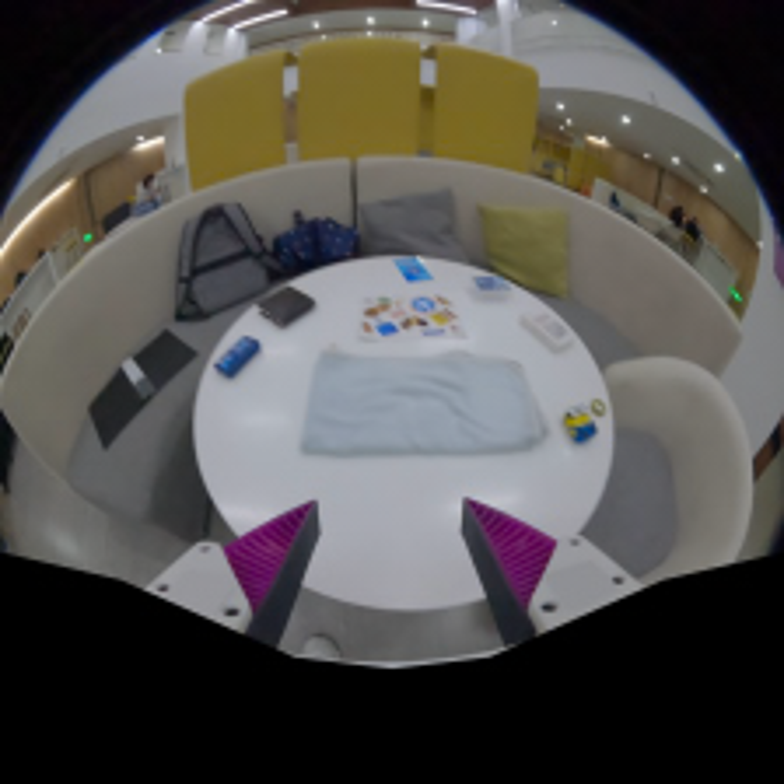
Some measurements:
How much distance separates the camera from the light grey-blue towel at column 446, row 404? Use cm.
about 47.8cm
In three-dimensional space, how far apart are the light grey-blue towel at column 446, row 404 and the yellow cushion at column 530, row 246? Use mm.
about 1027mm
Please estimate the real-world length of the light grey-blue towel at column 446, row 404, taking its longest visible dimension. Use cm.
about 37.0cm
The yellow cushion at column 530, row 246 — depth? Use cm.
about 110.8cm
